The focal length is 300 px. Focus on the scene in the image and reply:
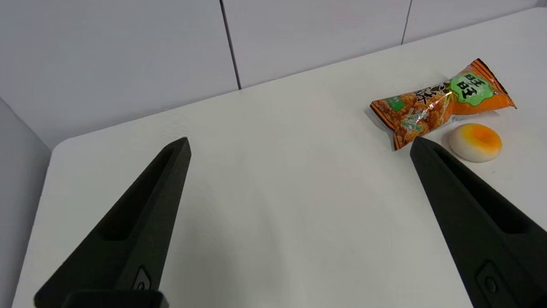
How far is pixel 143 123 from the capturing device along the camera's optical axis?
584 millimetres

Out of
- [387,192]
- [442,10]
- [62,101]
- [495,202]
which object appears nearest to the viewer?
[495,202]

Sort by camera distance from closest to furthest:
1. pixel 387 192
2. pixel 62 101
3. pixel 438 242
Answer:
pixel 438 242, pixel 387 192, pixel 62 101

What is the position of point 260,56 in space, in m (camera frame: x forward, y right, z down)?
(0.594, -0.025, -0.195)

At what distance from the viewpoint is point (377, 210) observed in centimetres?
39.4

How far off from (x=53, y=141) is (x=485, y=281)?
2.310 ft

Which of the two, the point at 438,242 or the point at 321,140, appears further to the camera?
the point at 321,140

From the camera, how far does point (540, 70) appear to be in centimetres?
56.6

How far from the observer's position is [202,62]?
565 millimetres

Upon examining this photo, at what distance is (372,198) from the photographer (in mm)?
409

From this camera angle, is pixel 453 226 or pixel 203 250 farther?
pixel 203 250

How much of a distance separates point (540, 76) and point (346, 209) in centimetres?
49.7

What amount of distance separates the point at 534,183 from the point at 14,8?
766mm

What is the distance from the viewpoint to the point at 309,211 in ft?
1.331

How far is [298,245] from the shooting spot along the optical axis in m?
0.372

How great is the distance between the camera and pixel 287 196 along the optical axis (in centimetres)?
42.6

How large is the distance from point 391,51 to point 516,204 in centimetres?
42.7

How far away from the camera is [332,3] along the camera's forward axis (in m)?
0.568

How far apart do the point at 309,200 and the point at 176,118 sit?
1.051 feet

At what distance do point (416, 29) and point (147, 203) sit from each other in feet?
2.478

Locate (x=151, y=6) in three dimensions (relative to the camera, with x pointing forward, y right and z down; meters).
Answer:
(0.475, -0.193, -0.233)

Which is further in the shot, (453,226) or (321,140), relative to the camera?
(321,140)

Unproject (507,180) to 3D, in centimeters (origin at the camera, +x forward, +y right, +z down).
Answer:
(40.2, 33.0, 3.7)
